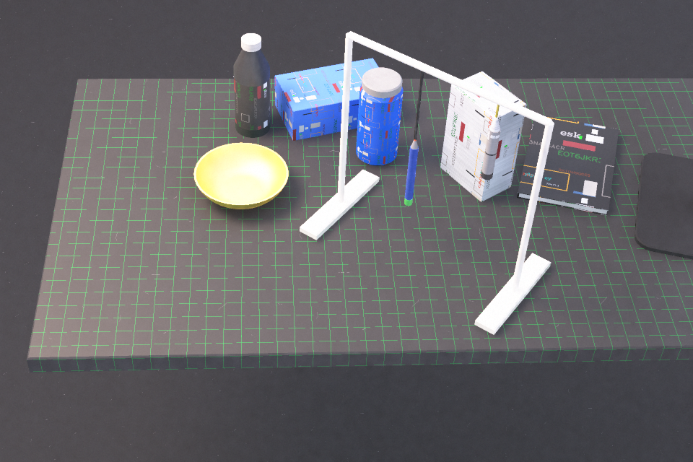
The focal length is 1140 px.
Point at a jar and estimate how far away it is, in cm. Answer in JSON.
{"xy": [379, 116], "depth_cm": 167.5}
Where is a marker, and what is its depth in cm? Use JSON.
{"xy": [491, 150], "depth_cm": 142.8}
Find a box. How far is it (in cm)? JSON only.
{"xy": [318, 99], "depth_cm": 176.6}
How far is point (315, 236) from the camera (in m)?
1.621
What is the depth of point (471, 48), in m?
3.225
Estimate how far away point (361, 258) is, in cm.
160.5
